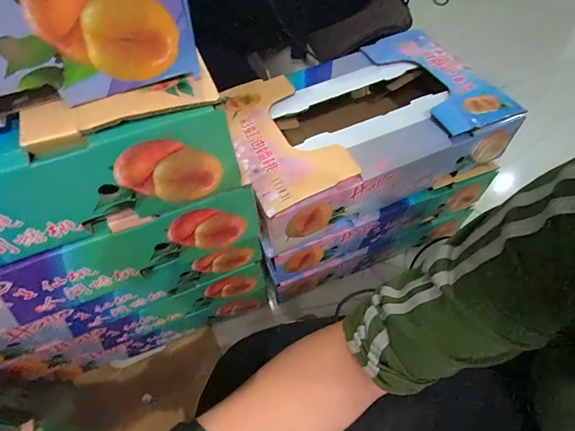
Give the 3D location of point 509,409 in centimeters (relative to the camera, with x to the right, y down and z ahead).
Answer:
(23.9, 20.9, 38.3)

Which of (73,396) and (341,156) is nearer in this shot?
(341,156)

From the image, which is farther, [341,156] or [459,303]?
[341,156]

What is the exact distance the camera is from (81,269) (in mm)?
331

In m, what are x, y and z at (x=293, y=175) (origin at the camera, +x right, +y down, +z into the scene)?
(0.008, -0.051, 0.456)

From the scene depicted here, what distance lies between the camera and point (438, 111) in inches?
19.91

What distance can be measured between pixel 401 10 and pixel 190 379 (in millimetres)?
876

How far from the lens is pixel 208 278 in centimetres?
47.7

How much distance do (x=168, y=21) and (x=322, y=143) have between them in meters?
0.290

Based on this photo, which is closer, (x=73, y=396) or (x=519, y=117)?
(x=519, y=117)

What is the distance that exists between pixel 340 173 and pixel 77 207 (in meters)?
0.297

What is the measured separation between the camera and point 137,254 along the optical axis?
349mm

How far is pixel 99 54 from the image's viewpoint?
21.9 centimetres

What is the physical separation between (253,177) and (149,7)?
263mm

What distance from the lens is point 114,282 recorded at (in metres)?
0.363

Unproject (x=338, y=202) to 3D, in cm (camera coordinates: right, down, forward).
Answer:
(6.7, -1.7, 47.1)

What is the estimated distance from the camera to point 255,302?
0.630 m

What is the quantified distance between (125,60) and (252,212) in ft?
0.605

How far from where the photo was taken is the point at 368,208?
0.520 metres

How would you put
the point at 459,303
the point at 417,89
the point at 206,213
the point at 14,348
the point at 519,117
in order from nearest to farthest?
the point at 459,303 < the point at 206,213 < the point at 14,348 < the point at 519,117 < the point at 417,89

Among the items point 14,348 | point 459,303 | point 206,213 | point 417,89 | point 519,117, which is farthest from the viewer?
point 417,89

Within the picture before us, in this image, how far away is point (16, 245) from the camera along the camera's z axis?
27.3 centimetres

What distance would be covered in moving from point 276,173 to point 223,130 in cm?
19.0
